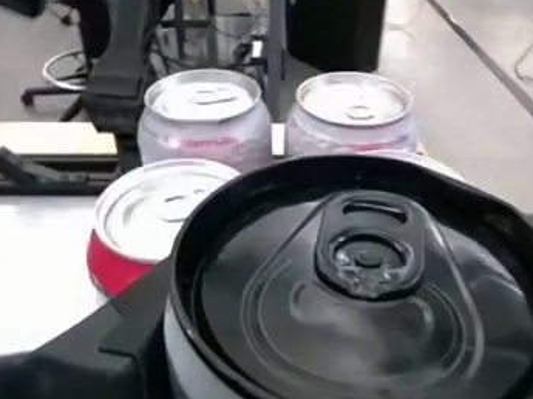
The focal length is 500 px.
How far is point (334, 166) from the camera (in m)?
0.096
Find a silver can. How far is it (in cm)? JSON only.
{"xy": [204, 118], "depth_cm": 23.1}
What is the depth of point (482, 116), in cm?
230.8
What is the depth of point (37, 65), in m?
2.630
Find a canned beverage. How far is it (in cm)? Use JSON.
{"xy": [351, 110], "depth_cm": 23.0}
